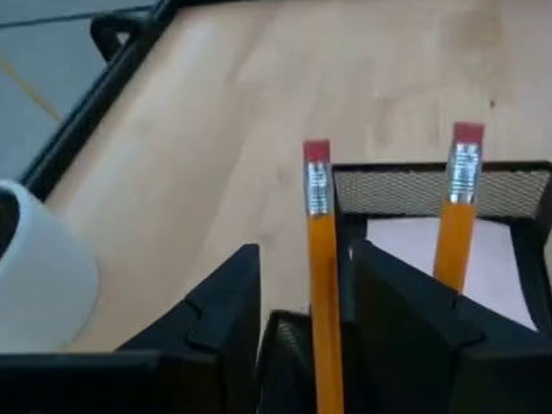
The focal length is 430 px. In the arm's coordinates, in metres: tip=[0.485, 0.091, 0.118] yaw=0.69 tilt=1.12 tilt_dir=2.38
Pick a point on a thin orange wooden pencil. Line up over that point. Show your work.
Thin orange wooden pencil: pixel (318, 269)
Where the gripper would land: (305, 267)
Error right in the picture ≈ 0.004 m
Error up in the picture ≈ 0.000 m
Picture right, in the arm's axes = (cos(yaw), sin(yaw)) = (cos(0.69), sin(0.69)) = (0.771, 0.637)
Picture up, in the arm's axes = (-sin(yaw), cos(yaw)) = (-0.637, 0.771)
Move = error right × picture right + error up × picture up = 0.004 × (0.771, 0.637) + 0.000 × (-0.637, 0.771) = (0.003, 0.003) m
Goal = tip + move = (0.485, 0.091) + (0.003, 0.003) = (0.488, 0.094) m
Length of the move = √(0.003² + 0.003²) = 0.004 m
Lined up before moving (within 0.02 m)? 0.004 < 0.02, so yes
